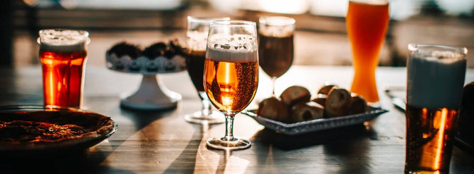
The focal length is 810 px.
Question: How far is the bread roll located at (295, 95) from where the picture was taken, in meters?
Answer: 1.347 meters

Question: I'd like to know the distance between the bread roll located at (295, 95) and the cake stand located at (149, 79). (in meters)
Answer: 0.318 meters

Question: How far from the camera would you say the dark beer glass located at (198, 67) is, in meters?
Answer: 1.415 meters

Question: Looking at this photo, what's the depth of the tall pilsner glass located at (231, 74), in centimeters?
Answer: 119.4 centimeters

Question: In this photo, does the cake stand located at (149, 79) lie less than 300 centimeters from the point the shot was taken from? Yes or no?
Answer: Yes

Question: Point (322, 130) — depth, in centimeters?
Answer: 132.8 centimeters

